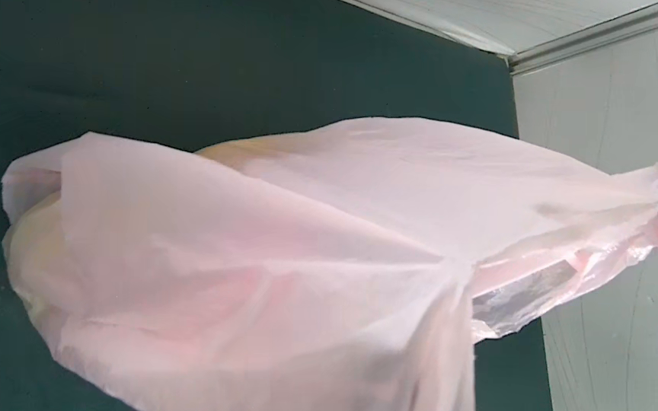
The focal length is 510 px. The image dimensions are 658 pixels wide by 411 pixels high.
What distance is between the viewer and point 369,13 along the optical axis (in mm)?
641

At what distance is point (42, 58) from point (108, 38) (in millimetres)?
53

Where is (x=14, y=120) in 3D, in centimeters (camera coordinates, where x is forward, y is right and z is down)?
(41.2, -23.6, -6.4)

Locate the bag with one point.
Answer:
(278, 291)

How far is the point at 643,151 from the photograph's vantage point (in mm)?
718

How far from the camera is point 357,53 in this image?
0.624 meters

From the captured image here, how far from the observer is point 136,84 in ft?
1.527

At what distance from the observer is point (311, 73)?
57.8 cm

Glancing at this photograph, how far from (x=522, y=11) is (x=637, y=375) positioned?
0.520m

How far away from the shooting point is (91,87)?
44.5cm

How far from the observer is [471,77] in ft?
2.500

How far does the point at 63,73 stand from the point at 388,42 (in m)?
0.386

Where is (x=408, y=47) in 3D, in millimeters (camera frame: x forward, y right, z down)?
(681, 113, -207)

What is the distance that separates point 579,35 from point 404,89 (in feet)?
1.076

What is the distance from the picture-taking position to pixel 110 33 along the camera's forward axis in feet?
1.492
